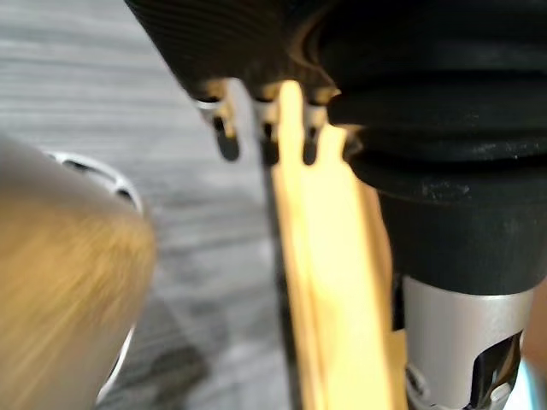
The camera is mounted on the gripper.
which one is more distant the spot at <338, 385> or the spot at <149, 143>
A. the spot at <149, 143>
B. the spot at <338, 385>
A.
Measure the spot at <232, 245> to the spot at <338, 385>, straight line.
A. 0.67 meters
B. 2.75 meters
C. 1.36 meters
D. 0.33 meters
D.
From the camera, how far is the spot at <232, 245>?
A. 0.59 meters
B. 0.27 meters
A.
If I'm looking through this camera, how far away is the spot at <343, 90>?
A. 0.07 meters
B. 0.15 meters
A.
